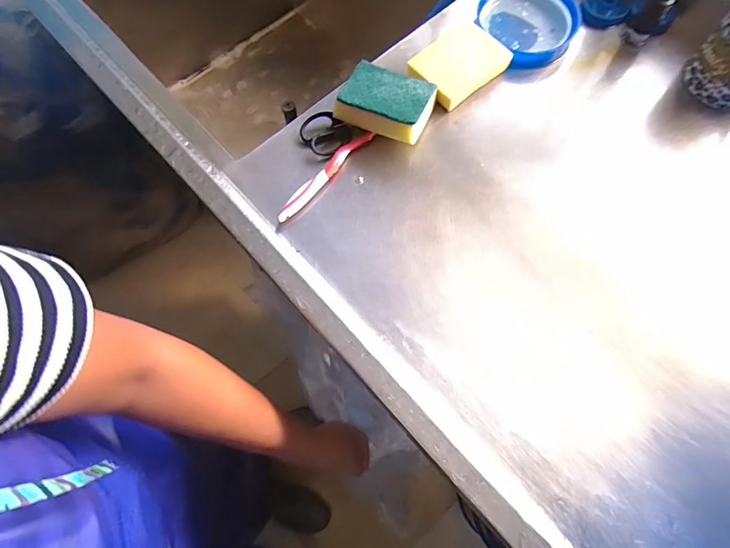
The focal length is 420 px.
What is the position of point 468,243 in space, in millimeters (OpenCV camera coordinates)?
(110, -32, 444)

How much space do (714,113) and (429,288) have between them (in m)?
0.398

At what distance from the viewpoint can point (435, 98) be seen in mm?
476

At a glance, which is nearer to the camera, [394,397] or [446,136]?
[394,397]

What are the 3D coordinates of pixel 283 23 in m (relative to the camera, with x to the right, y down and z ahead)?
(-0.191, -0.588, 0.971)

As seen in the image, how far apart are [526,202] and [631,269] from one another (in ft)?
0.535

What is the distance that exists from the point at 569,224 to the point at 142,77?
22.38 inches

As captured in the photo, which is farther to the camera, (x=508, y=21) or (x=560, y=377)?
(x=508, y=21)

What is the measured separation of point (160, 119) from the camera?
0.502m

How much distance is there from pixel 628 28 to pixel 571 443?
49.2 centimetres

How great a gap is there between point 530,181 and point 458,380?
0.238 m

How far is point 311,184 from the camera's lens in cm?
46.2

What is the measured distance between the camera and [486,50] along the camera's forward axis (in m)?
0.471

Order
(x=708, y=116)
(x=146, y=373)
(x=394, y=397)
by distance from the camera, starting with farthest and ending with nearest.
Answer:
(x=708, y=116) > (x=394, y=397) > (x=146, y=373)

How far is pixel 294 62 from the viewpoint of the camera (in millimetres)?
926

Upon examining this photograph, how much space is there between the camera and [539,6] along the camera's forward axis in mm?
518

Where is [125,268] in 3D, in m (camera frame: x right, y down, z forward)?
(-0.751, -0.018, 1.326)

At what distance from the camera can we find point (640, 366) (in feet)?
1.380

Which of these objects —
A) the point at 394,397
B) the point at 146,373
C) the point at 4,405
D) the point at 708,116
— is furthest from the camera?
the point at 708,116

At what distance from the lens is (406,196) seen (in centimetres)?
46.6

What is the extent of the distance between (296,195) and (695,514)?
1.536ft

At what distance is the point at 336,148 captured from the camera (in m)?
0.482

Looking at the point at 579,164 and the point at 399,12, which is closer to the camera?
the point at 579,164
